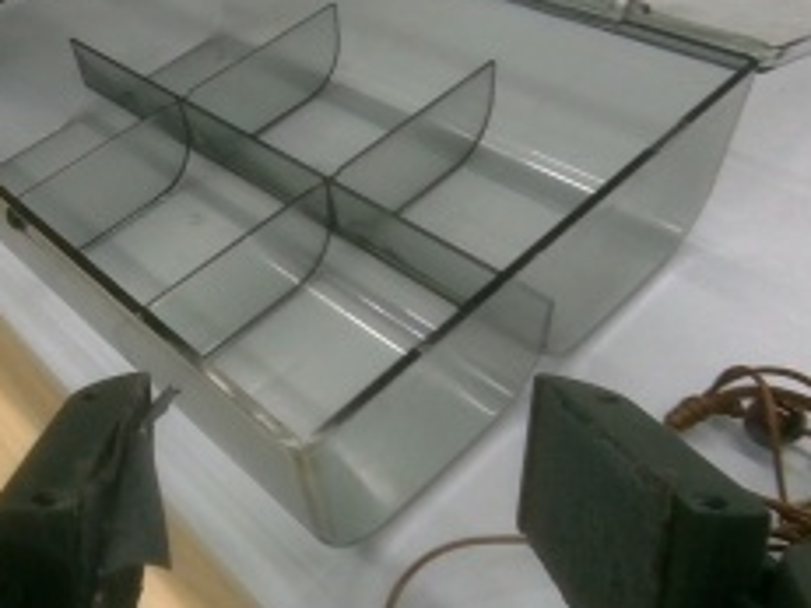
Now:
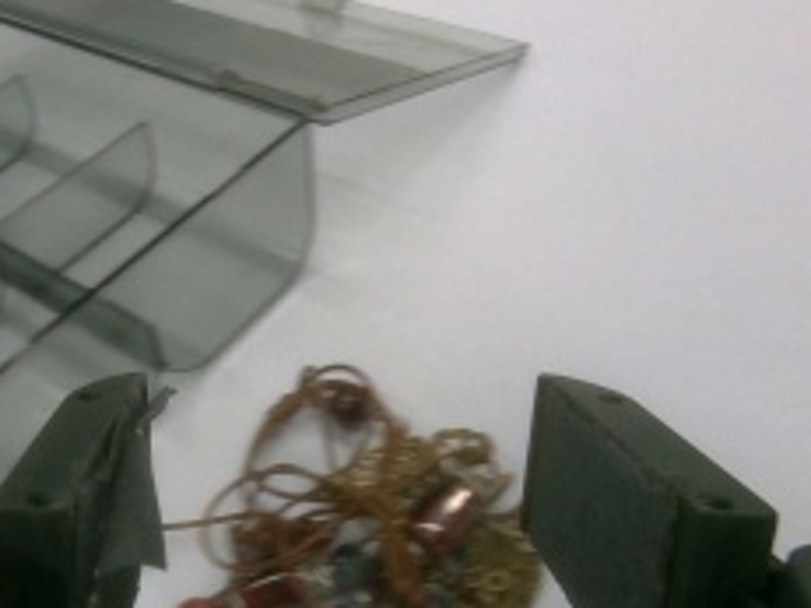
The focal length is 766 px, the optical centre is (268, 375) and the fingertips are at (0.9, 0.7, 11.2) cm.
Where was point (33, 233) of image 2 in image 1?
[364, 181]
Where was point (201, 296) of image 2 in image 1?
[580, 270]
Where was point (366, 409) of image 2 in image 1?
[806, 427]
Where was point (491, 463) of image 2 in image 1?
out of view
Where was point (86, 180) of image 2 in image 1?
[418, 126]
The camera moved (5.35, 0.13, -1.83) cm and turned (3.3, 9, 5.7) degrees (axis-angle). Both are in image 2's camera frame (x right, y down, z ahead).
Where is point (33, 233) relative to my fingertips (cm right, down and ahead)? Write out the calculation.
Same point in image 1: (364, 181)
Lens distortion: small
Corrected for the turn = (364, 181) rotated by (-3.3, -9, -5.7) degrees = (226, 226)
Shift in x = 226 − 33 = 193 px
Pixels from centre = 226 − 268 = -42 px
Depth = (focal length × move right − pixels from centre × move ahead) ÷ shift = (766 × 5.35 − (-42) × (-1.83)) ÷ 193 = (4098.1 − 76.86) ÷ 193 = 4021.24 ÷ 193 = 20.8 cm
Right of the camera = (x − centre x) × depth ÷ focal length = (33 − 268) × 20.8 ÷ 766 = -6.4 cm
Down from the camera = (y − centre y) × depth ÷ focal length = (233 − 375) × 20.8 ÷ 766 = -3.9 cm
Offset = (right, down, depth) − fingertips = (-6.4, -3.9, 20.8) − (0.9, 0.7, 11.2) = (-7.3, -4.6, 9.6) cm
Between the fingers? no
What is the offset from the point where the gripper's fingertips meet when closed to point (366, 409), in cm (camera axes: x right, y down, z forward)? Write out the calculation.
Same point in image 1: (806, 427)
Lens distortion: small
Corrected for the turn = (806, 427) rotated by (-3.3, -9, -5.7) degrees = (649, 421)
Shift in x = 649 − 366 = 283 px
Pixels from centre = 649 − 268 = 381 px
Depth = (focal length × move right − pixels from centre × move ahead) ÷ shift = (766 × 5.35 − 381 × (-1.83)) ÷ 283 = (4098.1 − (-697.23)) ÷ 283 = 4795.33 ÷ 283 = 16.9 cm
Right of the camera = (x − centre x) × depth ÷ focal length = (366 − 268) × 16.9 ÷ 766 = 2.2 cm
Down from the camera = (y − centre y) × depth ÷ focal length = (409 − 375) × 16.9 ÷ 766 = 0.8 cm
Offset = (right, down, depth) − fingertips = (2.2, 0.8, 16.9) − (0.9, 0.7, 11.2) = (1.3, 0.1, 5.7) cm
Between the fingers? no
